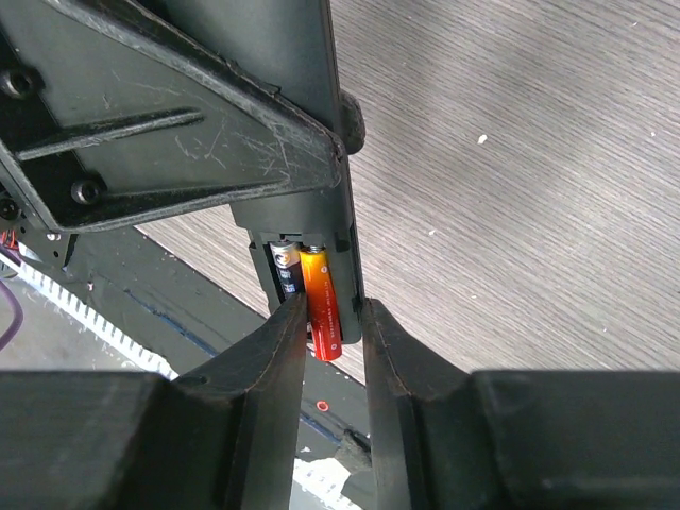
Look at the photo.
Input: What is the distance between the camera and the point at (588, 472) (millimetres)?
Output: Approximately 29 millimetres.
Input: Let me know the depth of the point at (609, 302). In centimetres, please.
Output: Approximately 23.8 centimetres.
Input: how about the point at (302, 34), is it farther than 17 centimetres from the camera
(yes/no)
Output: No.
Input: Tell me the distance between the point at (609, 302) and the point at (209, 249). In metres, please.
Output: Approximately 0.269 metres.
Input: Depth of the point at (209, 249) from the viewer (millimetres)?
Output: Approximately 318 millimetres.
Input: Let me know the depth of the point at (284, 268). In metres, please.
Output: Approximately 0.136 metres.
